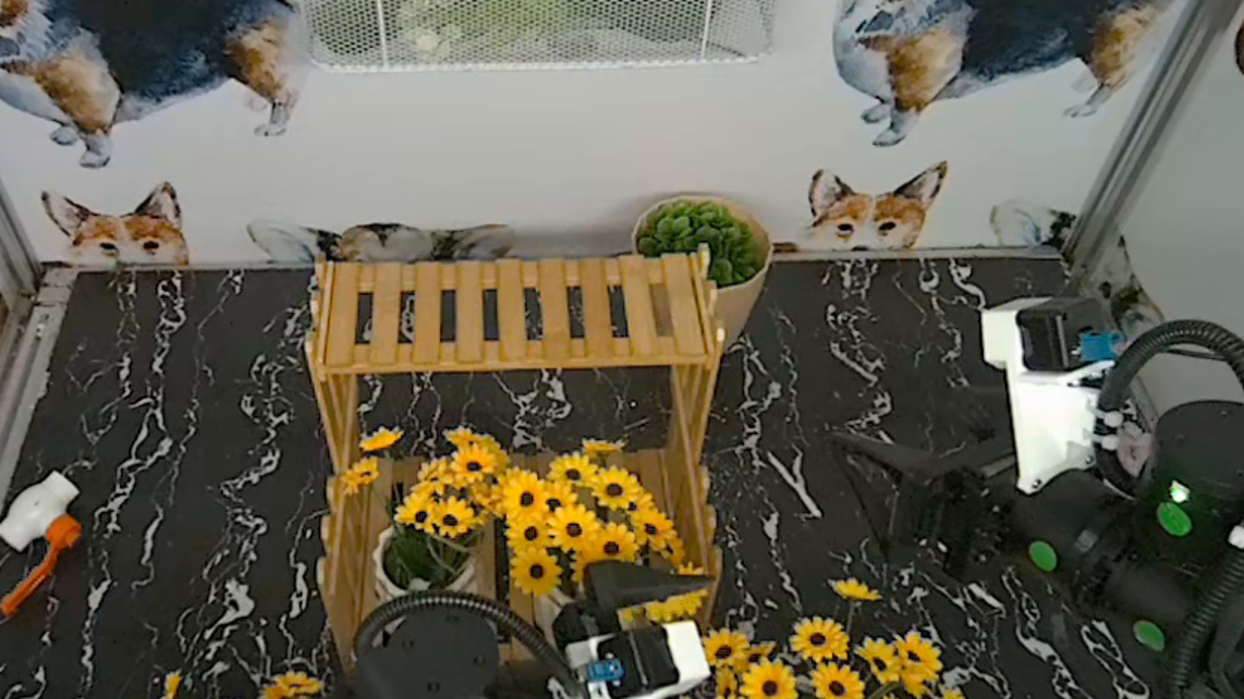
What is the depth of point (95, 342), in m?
1.18
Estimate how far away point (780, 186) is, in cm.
122.3
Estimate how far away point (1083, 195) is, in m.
1.23
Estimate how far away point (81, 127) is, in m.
1.14
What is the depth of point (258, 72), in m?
1.09
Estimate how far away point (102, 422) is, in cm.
111.3
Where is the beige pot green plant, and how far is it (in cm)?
(735, 243), 111.0 cm
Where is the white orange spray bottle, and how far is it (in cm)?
(44, 517), 100.6 cm
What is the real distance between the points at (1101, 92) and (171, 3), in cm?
91.1
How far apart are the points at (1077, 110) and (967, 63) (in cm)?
14.0
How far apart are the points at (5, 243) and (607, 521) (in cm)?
77.2
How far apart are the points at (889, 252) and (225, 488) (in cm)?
78.1
